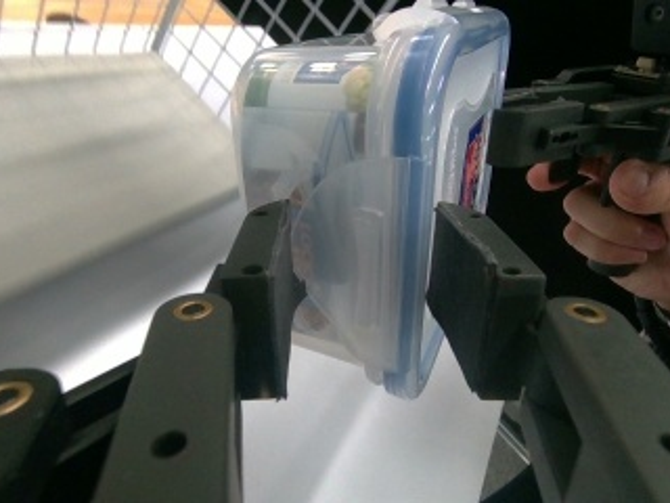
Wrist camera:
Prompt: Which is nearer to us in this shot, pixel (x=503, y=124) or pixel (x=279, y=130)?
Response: pixel (x=279, y=130)

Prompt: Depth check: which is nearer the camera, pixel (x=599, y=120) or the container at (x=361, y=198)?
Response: container at (x=361, y=198)

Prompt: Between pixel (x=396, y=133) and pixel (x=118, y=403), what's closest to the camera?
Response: pixel (x=118, y=403)

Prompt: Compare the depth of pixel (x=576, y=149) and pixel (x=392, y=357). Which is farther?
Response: pixel (x=576, y=149)

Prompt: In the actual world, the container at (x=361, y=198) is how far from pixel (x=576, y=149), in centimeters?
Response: 12.5

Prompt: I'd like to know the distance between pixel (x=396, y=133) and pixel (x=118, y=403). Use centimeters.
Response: 7.5

